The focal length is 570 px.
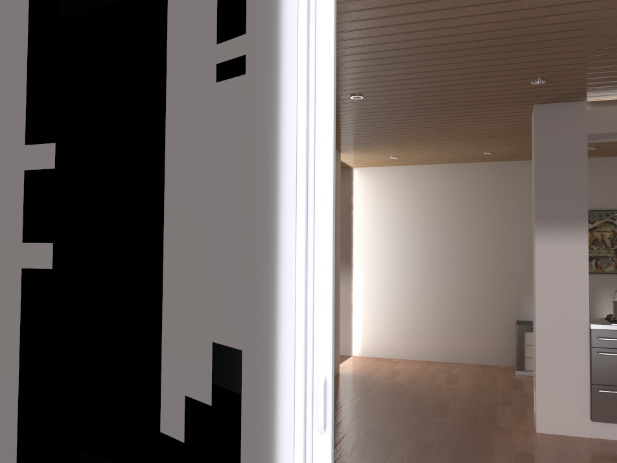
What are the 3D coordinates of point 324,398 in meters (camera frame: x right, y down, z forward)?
(0.05, 0.50, 1.73)

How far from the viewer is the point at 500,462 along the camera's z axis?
399 cm

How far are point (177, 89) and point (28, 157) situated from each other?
653mm

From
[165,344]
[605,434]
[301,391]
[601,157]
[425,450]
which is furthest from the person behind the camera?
[601,157]

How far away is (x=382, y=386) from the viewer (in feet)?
20.6

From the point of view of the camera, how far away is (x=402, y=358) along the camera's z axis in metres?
7.97

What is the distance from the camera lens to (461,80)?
4146 mm

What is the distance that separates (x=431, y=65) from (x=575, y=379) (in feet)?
9.04

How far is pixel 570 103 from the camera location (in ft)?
15.4

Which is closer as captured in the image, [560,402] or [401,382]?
[560,402]

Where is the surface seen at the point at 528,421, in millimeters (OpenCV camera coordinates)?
(1920, 1655, 5008)

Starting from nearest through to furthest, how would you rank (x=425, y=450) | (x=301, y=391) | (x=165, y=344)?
1. (x=301, y=391)
2. (x=165, y=344)
3. (x=425, y=450)

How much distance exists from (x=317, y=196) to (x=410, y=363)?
634 cm

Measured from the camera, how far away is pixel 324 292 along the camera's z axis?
5.74ft

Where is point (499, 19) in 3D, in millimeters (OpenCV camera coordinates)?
(1021, -1136, 3081)

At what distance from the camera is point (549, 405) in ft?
15.3

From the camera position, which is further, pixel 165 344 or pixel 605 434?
pixel 605 434

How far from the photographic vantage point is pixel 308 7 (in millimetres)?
1795

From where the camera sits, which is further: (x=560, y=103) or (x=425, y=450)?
(x=560, y=103)

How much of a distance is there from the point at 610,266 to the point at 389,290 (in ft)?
9.24

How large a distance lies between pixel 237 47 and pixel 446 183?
21.0 ft

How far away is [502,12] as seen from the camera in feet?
9.84

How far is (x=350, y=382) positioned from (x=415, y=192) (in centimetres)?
290
